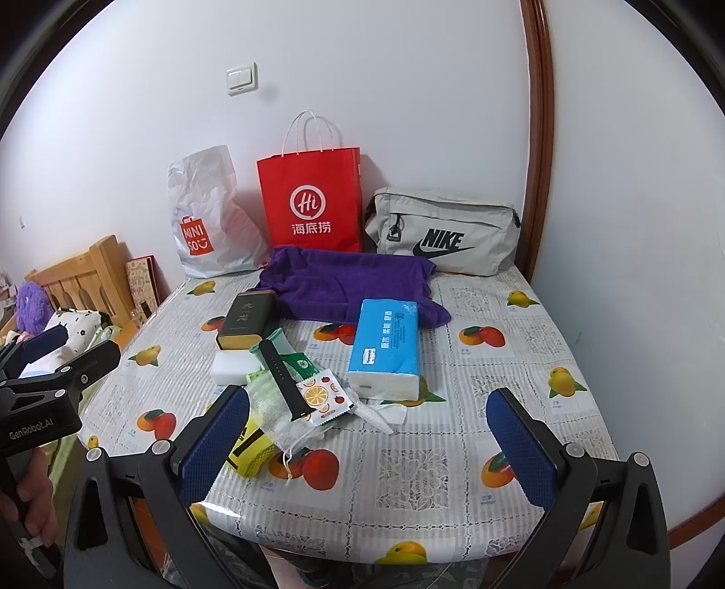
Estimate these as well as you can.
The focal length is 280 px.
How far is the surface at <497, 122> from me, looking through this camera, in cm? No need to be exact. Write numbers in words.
fifty-seven centimetres
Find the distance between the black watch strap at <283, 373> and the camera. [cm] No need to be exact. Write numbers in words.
thirty-four centimetres
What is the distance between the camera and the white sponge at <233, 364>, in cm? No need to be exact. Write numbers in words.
thirty-seven centimetres
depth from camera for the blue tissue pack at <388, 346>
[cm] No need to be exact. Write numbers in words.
thirty-six centimetres
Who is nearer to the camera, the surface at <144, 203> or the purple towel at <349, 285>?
the purple towel at <349, 285>
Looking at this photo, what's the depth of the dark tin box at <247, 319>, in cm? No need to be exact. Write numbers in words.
forty-one centimetres
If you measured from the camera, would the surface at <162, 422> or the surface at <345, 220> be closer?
the surface at <162, 422>
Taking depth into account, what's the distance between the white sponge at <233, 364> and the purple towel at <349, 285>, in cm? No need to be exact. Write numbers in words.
thirty centimetres
